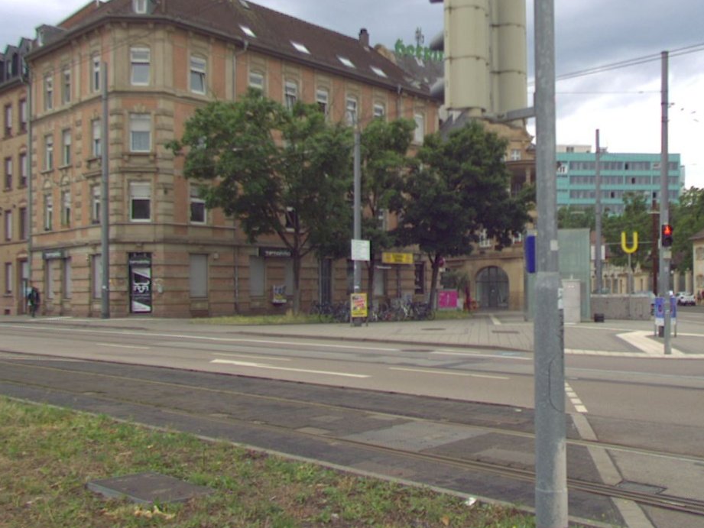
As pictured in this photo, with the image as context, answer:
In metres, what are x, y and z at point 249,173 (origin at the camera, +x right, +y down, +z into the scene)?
(-5.03, -4.44, 39.05)

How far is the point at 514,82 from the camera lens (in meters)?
4.27

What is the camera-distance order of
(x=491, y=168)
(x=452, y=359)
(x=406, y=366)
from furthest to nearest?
(x=491, y=168), (x=452, y=359), (x=406, y=366)

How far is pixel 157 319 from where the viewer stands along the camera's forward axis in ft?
134

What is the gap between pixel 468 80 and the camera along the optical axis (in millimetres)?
3980

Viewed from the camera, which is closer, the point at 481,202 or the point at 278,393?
the point at 278,393

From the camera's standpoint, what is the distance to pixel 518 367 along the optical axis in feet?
47.3

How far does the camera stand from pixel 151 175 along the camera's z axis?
135ft

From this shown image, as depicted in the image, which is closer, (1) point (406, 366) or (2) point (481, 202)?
(1) point (406, 366)

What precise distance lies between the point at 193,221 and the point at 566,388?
124ft

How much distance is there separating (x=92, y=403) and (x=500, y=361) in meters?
8.53

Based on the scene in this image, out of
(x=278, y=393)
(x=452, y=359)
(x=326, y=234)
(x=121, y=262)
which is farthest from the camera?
(x=121, y=262)

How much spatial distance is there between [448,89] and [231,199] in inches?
1387

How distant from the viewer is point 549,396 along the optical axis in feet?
33.1

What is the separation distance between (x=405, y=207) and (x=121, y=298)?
18738 mm

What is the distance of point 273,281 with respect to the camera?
46.3m

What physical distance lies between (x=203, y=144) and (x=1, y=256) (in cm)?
2350

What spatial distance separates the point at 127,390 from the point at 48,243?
37.9 m

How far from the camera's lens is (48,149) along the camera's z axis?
1870 inches

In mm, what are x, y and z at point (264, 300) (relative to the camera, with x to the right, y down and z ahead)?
(-5110, 2117, 45901)

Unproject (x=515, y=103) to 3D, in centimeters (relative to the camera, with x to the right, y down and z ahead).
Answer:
(88, -83, 403)

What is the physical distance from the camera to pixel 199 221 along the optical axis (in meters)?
46.0

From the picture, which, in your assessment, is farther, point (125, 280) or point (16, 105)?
point (16, 105)
